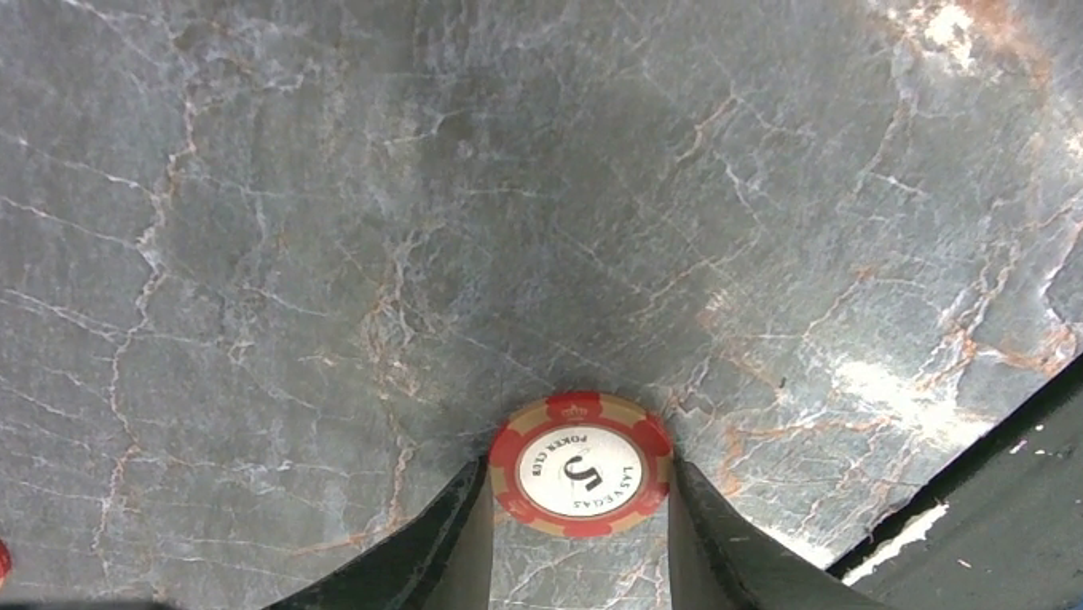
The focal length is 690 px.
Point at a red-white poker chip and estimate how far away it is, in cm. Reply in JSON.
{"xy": [582, 447], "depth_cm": 13.9}
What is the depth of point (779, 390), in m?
0.139
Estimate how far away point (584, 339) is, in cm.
13.1
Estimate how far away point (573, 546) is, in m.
0.165
